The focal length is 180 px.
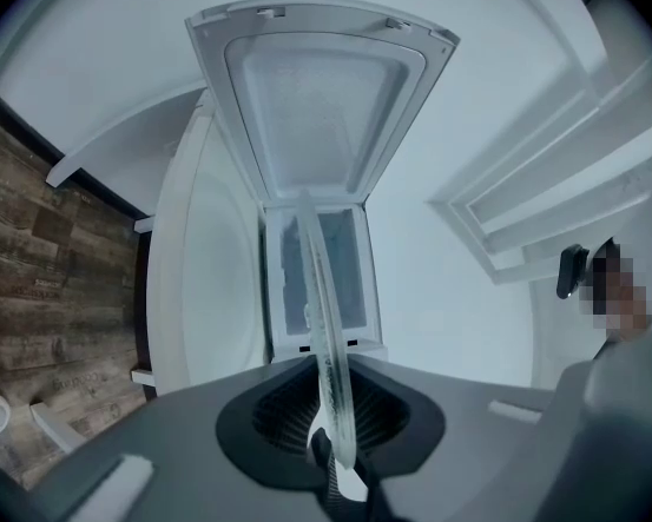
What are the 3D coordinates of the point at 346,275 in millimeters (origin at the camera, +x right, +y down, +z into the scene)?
(44, 31, 391)

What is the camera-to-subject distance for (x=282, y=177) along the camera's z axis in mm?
312

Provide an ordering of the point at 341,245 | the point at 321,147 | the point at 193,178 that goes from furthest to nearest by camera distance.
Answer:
1. the point at 341,245
2. the point at 321,147
3. the point at 193,178

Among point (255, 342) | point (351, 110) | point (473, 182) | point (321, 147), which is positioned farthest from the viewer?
point (473, 182)

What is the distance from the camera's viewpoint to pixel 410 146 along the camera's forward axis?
52.7cm

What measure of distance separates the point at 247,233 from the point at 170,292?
210mm

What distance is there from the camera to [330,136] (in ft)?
0.757

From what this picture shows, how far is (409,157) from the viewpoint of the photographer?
0.580 meters

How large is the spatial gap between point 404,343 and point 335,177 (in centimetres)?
75.5

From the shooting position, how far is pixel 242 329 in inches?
9.70

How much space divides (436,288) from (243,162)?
3.076 ft

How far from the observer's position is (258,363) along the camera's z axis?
28.7 cm

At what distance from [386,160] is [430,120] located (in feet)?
1.191

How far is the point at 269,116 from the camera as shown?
185 millimetres

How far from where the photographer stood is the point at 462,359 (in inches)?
29.37

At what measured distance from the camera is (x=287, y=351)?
336 millimetres

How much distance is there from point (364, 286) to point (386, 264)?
0.458 meters

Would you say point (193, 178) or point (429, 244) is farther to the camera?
point (429, 244)

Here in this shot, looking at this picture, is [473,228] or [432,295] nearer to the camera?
[432,295]

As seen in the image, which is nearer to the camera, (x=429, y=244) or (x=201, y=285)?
(x=201, y=285)

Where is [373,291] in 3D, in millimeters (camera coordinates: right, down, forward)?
(104, 68, 383)

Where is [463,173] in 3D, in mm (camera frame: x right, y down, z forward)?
(648, -421, 679)

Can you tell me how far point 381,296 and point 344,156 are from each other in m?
0.628
